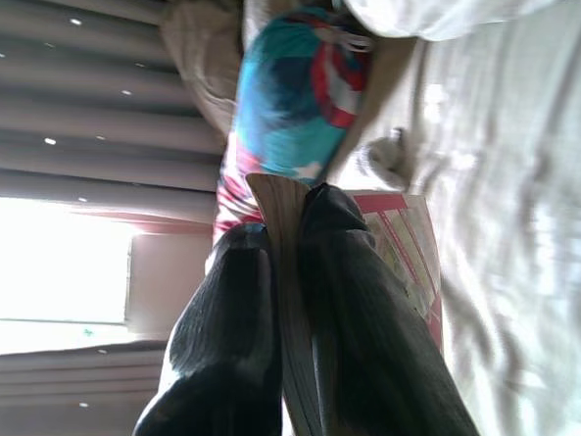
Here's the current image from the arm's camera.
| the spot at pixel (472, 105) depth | 0.417 m |
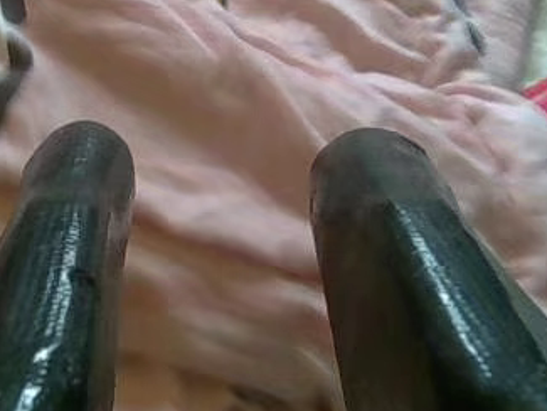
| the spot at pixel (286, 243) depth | 0.243 m |
